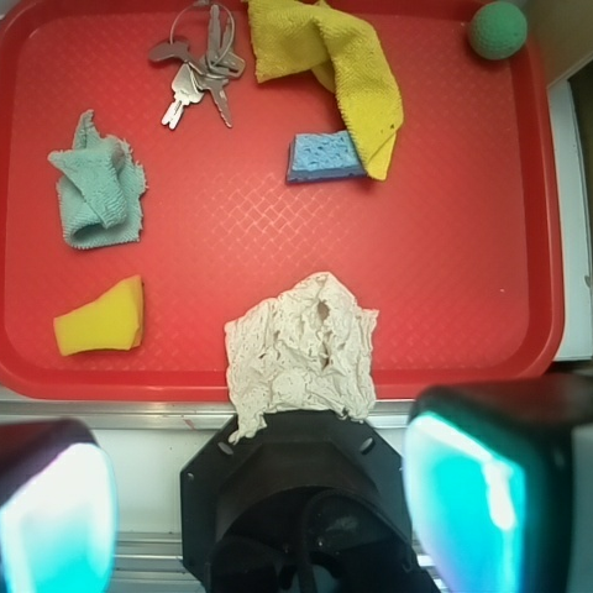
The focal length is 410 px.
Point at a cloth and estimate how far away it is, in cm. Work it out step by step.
Location: (99, 185)
Edges: (57, 187), (142, 170)
Apparent size = sqrt((142 - 57)^2 + (187 - 170)^2) = 87 px
True size ≈ 6.1 cm
Distance from the camera = focal length * true size / apparent size = 410 * 6.1 / 87 = 28.7 cm
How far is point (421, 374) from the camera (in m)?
0.295
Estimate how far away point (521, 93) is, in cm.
30.4
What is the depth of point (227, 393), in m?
0.282
